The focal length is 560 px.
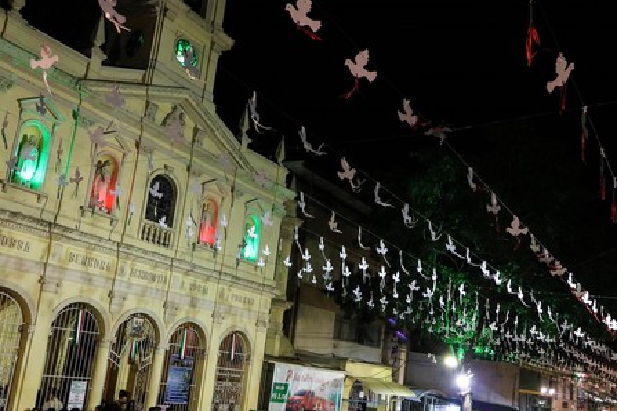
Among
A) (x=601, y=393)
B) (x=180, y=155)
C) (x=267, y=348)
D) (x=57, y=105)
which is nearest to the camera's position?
(x=57, y=105)

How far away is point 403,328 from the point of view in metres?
30.9

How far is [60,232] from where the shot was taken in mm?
16800

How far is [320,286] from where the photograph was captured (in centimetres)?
2792

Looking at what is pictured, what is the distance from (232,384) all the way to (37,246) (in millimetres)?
9598

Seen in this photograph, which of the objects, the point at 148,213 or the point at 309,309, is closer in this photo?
the point at 148,213

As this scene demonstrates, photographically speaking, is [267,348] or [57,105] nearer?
[57,105]

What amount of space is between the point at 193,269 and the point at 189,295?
3.24 feet

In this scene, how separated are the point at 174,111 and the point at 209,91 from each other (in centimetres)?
239

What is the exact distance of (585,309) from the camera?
26.6 m

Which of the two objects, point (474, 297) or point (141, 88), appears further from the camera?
point (474, 297)

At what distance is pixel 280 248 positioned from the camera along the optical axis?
1027 inches

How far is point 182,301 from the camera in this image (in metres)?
20.2

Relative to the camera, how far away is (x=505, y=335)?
3028 cm

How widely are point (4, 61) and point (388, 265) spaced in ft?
60.9

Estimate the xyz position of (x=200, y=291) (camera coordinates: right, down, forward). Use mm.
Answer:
(-4096, 3328, 20916)

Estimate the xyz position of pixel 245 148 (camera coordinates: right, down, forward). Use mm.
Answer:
(-2589, -2229, 22859)

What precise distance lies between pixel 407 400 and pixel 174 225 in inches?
650

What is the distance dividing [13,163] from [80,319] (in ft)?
17.3

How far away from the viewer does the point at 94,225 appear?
708 inches

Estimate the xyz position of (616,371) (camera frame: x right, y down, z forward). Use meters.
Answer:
(26.13, 14.30, 47.72)

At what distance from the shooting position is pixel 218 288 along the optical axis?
2158cm

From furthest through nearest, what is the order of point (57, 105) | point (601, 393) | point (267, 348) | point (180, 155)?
1. point (601, 393)
2. point (267, 348)
3. point (180, 155)
4. point (57, 105)
